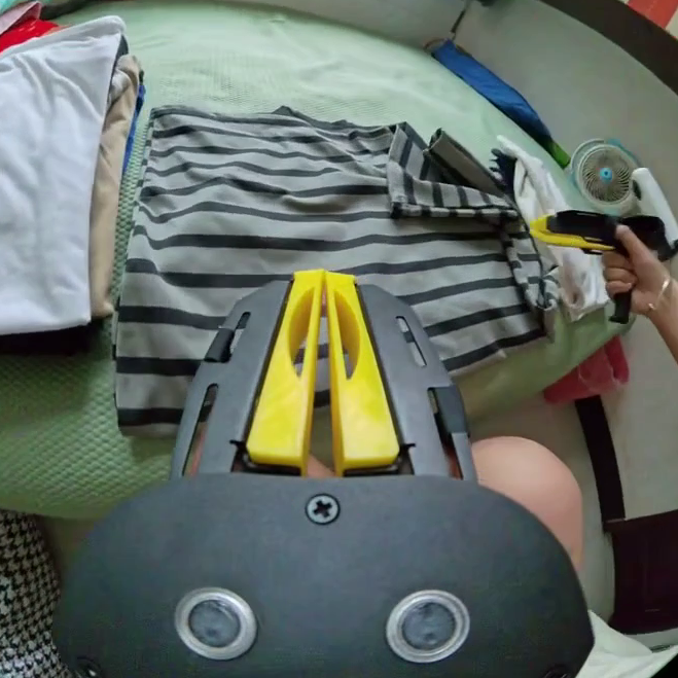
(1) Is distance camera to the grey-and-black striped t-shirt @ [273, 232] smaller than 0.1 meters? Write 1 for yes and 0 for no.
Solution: 0
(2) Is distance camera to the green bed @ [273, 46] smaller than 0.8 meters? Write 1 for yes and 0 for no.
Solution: 1
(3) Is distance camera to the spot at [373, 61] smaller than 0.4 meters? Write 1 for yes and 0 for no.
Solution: 0
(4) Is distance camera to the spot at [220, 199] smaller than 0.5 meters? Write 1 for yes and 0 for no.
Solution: 1
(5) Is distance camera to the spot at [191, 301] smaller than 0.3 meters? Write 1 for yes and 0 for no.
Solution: 1
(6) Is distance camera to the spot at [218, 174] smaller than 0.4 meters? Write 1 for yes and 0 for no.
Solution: 1
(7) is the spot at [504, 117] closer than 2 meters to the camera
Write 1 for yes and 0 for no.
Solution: 1
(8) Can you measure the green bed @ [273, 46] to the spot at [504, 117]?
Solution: Somewhere around 0.820 meters.
